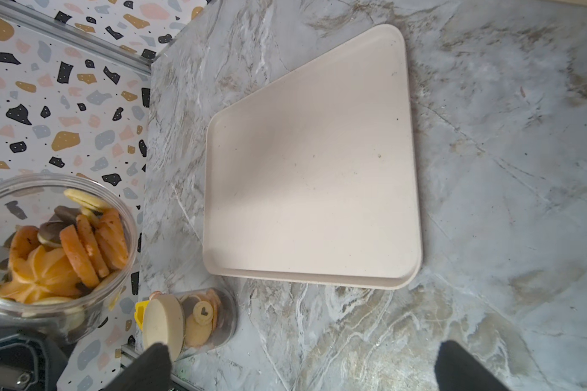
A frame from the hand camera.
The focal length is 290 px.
1. how far away is the beige lid at [163, 322] from the camera in this shot
A) 15 inches
B) 30 inches
A)
2. Measure the width of the tray from the image.
A) 11 inches
B) 22 inches
A)
3. Camera distance of the tray?
A) 15 inches
B) 8 inches
A)
